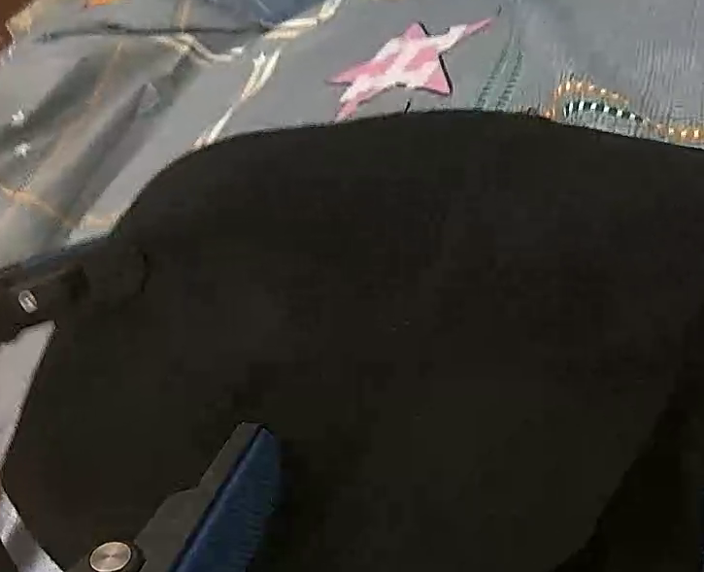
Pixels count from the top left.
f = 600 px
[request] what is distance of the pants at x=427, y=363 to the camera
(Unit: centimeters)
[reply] The depth is 10.8 centimeters.
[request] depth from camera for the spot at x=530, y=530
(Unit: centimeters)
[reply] Approximately 8.4 centimeters.
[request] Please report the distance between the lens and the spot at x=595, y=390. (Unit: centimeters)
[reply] 9.0 centimeters.
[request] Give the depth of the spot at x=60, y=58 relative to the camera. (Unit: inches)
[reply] About 18.8 inches from the camera.
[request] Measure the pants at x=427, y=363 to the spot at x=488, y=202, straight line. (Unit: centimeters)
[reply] roughly 3.4 centimeters
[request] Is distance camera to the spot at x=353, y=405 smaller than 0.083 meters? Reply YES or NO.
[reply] NO
